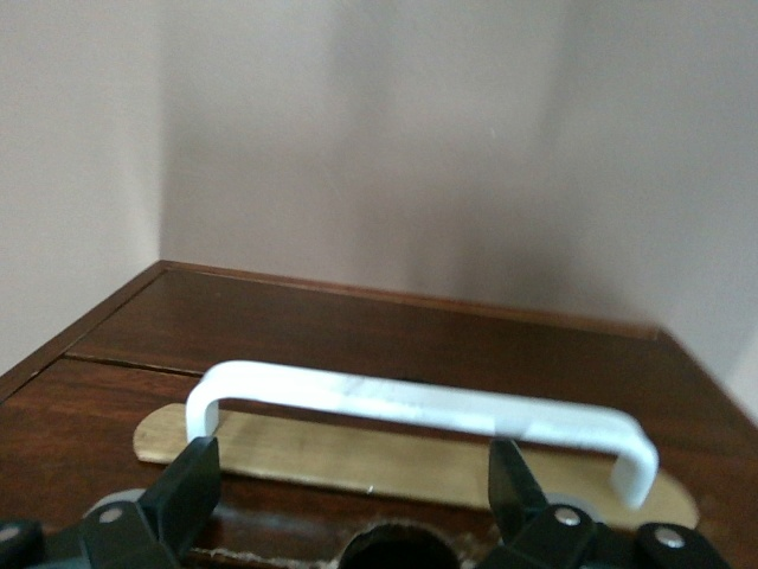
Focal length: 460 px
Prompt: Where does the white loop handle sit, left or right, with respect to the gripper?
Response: The white loop handle lies to the gripper's right.

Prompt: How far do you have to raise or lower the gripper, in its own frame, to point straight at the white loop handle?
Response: In the eye-in-hand camera, the up/down gap between the gripper's aim and the white loop handle is 1.9 cm up.

